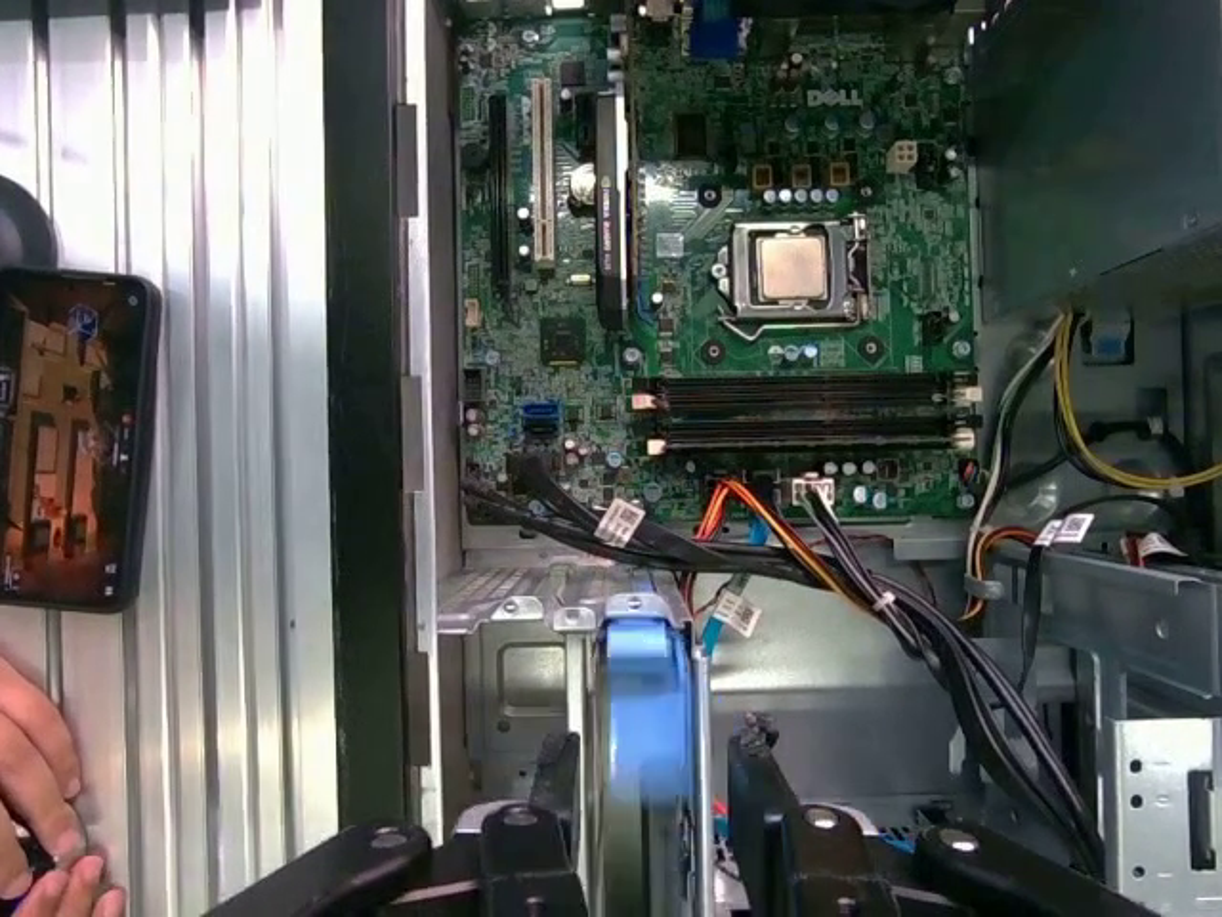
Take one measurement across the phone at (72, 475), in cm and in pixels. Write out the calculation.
Physical span ≈ 16.4 cm
Opposite edges: (67, 609), (81, 274)
Span in the image = √((81 - 67)² + (609 - 274)²) = 335 px
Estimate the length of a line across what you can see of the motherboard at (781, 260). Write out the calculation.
Physical span ≈ 24.2 cm
Opposite edges: (462, 264), (968, 258)
Span in the image = √((968 - 462)² + (264 - 258)²) = 506 px
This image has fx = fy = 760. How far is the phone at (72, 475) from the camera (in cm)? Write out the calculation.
Depth = focal length · physical span / span in the image = 760 · 16.4 / 335 = 37.2 cm
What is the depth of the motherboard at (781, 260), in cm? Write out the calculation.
Depth = focal length · physical span / span in the image = 760 · 24.2 / 506 = 36.3 cm
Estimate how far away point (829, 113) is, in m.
0.36
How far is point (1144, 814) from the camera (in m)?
0.21
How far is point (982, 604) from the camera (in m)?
0.33
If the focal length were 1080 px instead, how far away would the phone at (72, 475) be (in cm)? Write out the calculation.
Depth = focal length · physical span / span in the image = 1080 · 16.4 / 335 = 52.9 cm
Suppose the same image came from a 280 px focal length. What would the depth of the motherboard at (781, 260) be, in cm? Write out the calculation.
Depth = focal length · physical span / span in the image = 280 · 24.2 / 506 = 13.4 cm
